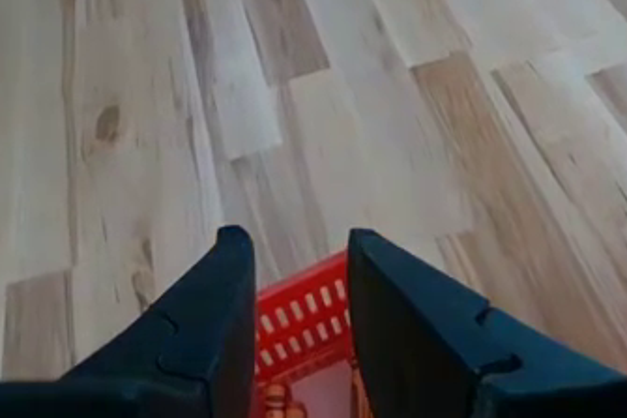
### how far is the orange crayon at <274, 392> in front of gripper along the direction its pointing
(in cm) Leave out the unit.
12.2

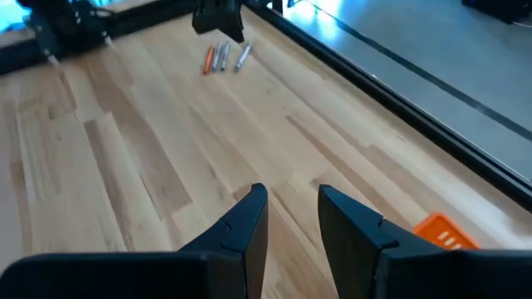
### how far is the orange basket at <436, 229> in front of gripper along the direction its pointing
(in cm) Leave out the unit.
12.2

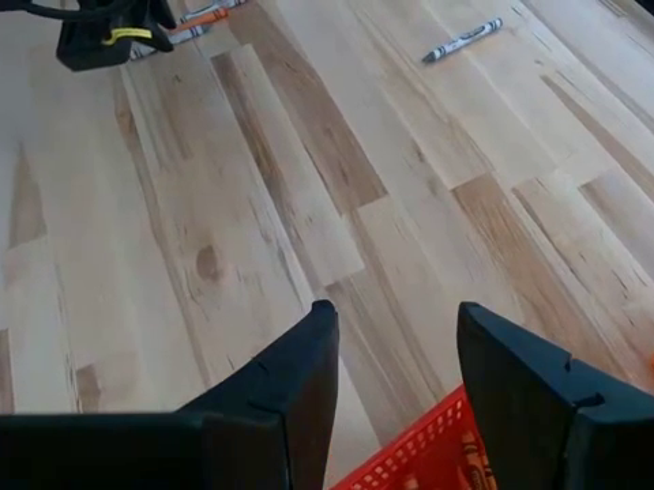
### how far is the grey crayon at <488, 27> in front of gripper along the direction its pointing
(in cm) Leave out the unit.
38.0

